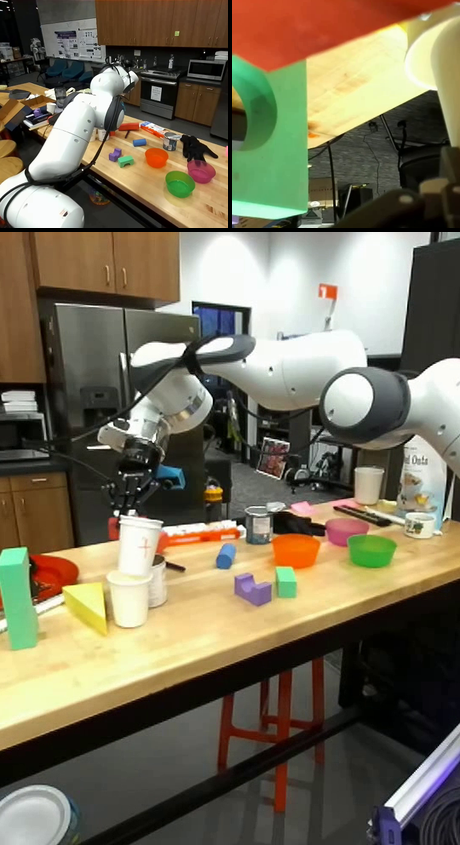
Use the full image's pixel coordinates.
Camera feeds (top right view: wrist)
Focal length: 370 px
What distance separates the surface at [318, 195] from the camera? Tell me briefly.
The surface at [318, 195] sits about 4.61 m away.
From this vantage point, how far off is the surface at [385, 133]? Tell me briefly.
It's 3.19 m away.
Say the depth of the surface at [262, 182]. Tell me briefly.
About 0.28 m.
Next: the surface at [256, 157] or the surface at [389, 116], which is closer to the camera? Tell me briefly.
the surface at [256, 157]
